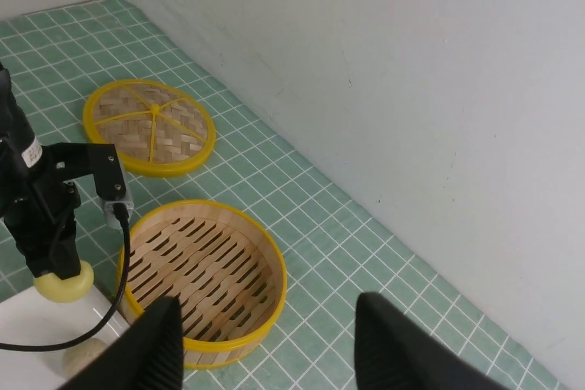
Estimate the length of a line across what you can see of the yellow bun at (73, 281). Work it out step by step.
Physical span ≈ 5.5 cm
Edge pixels: (41, 294), (93, 274)
Apparent span = √((93 - 41)² + (294 - 274)²) = 56 px
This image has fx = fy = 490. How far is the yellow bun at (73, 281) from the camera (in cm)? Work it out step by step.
Depth = focal length × physical span / apparent span = 490 × 5.5 / 56 = 48.1 cm
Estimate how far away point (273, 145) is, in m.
0.962
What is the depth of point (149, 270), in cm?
65.7
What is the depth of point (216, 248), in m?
0.713
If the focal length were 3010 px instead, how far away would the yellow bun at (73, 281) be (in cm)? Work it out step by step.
Depth = focal length × physical span / apparent span = 3010 × 5.5 / 56 = 295.6 cm
